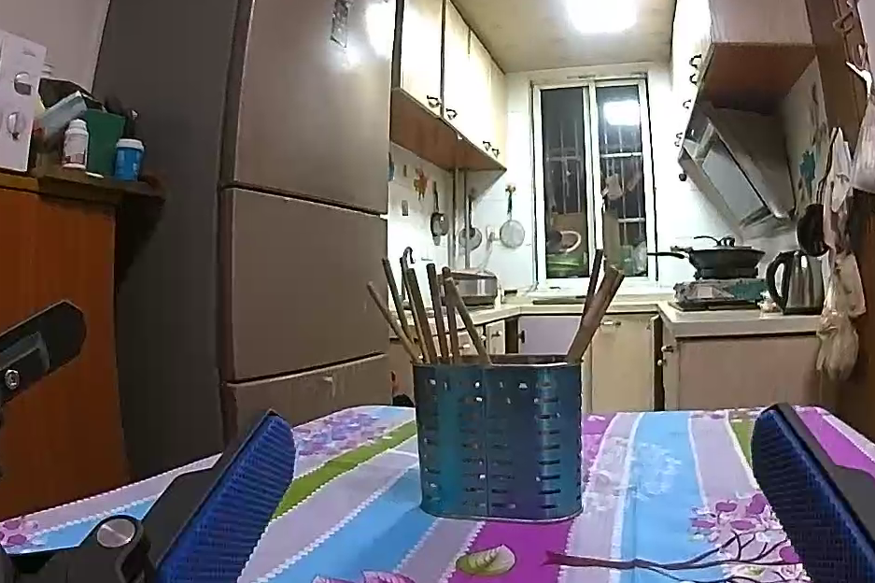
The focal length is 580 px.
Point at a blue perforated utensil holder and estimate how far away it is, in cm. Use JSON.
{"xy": [499, 433], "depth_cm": 46.3}
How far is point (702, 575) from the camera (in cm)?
32.6
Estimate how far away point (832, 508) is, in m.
0.077
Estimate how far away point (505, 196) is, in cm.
375.7
